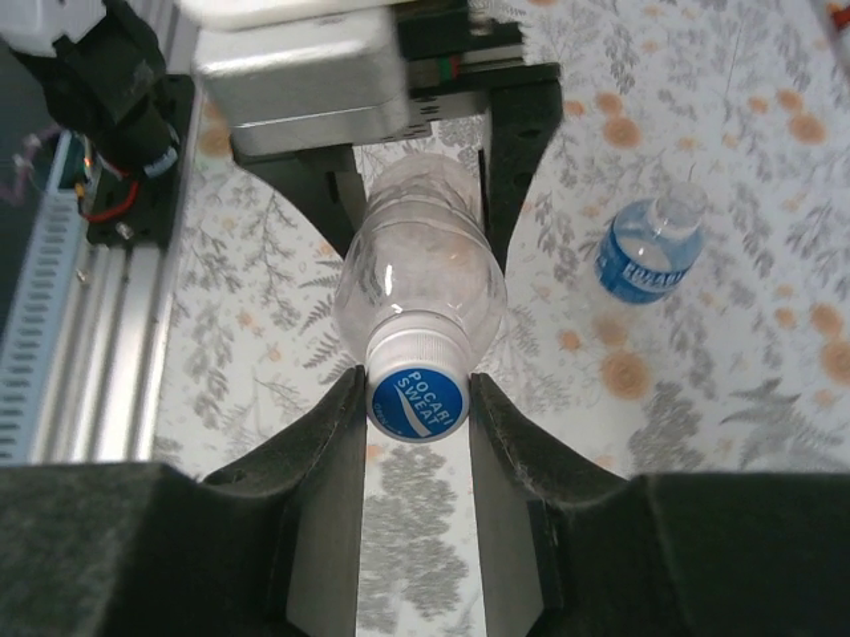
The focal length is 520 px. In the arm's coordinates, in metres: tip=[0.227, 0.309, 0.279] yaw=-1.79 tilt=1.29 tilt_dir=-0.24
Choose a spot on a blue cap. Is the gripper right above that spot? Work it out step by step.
Blue cap: pixel (417, 396)
Going straight down, the gripper lands at: (421, 383)
Gap right in the picture: about -0.002 m
Gap up in the picture: about -0.006 m
Picture right, in the arm's axes = (cos(yaw), sin(yaw)) = (cos(-1.79), sin(-1.79)) = (-0.217, -0.976)
Picture up, in the arm's axes = (-sin(yaw), cos(yaw)) = (0.976, -0.217)
Move = gap right * picture right + gap up * picture up = -0.002 * (-0.217, -0.976) + (-0.006) * (0.976, -0.217) = (-0.005, 0.003) m
Goal = tip + move = (0.227, 0.309) + (-0.005, 0.003) = (0.222, 0.312) m
Distance to move = sqrt((-0.005)^2 + 0.003^2) = 0.006 m
Lined up (within 0.02 m)? 0.006 < 0.02, so yes
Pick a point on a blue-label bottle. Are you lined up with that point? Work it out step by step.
Blue-label bottle: pixel (647, 255)
Going straight down, the gripper lands at: (421, 383)
Gap right in the picture: about 0.156 m
Gap up in the picture: about 0.132 m
Picture right, in the arm's axes = (cos(yaw), sin(yaw)) = (cos(-1.79), sin(-1.79)) = (-0.217, -0.976)
Picture up, in the arm's axes = (-sin(yaw), cos(yaw)) = (0.976, -0.217)
Move = gap right * picture right + gap up * picture up = 0.156 * (-0.217, -0.976) + 0.132 * (0.976, -0.217) = (0.095, -0.181) m
Goal = tip + move = (0.227, 0.309) + (0.095, -0.181) = (0.322, 0.128) m
Distance to move = sqrt(0.095^2 + (-0.181)^2) = 0.204 m
Lined up (within 0.02 m)? 0.204 >= 0.02, so no
